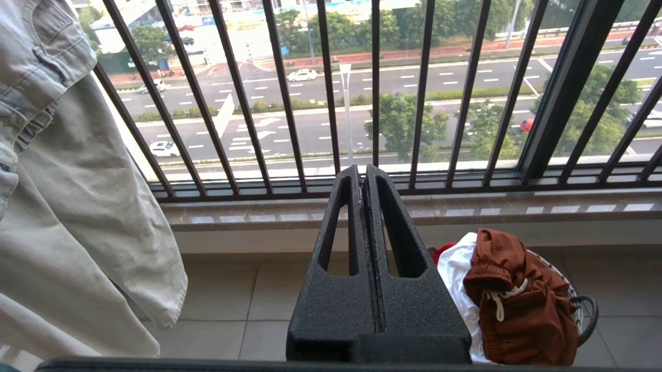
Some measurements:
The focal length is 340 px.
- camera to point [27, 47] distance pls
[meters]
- 0.431 m or so.
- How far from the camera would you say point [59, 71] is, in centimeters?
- Roughly 46.5 cm from the viewpoint.
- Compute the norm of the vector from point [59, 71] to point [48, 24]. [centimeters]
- Estimated: 7.5 cm.
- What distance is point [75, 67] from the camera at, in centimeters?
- 50.4 cm.
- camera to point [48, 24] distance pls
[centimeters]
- 47.6 cm or so.
